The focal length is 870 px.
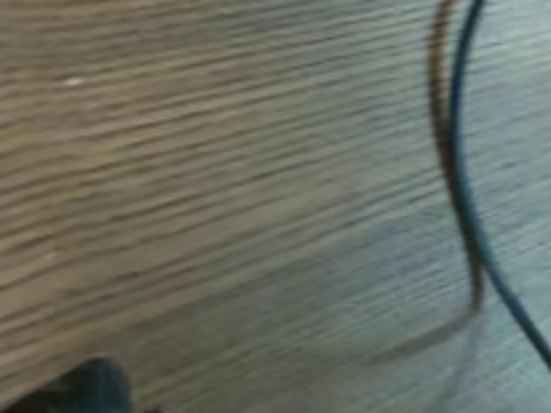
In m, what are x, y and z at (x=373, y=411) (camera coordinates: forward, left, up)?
(0.223, -0.025, -0.051)

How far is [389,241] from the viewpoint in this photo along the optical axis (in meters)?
0.214

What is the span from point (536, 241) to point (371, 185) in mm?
60

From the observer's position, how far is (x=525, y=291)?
239mm

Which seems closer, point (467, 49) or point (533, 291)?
point (467, 49)

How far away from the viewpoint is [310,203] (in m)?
0.201

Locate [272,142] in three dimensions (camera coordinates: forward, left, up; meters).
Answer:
(0.193, 0.000, 0.014)

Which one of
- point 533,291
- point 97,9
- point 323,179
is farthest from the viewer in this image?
point 533,291

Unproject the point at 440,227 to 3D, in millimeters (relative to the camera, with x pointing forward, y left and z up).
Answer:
(220, -42, -6)

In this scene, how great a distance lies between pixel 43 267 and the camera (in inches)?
7.04

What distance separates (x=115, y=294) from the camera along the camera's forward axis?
0.186m

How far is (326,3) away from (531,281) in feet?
0.335

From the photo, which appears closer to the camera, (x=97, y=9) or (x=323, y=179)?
(x=97, y=9)

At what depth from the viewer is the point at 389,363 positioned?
0.222 m

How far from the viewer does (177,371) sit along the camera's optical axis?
0.196 metres

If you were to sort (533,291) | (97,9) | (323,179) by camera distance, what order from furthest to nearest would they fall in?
(533,291), (323,179), (97,9)

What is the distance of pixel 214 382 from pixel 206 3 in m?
0.081

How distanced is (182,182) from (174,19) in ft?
0.109

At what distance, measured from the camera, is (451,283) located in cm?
22.6

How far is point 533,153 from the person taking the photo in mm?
229

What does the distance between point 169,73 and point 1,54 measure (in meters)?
0.030

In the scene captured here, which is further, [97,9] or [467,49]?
[467,49]

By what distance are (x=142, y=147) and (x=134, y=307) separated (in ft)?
0.107
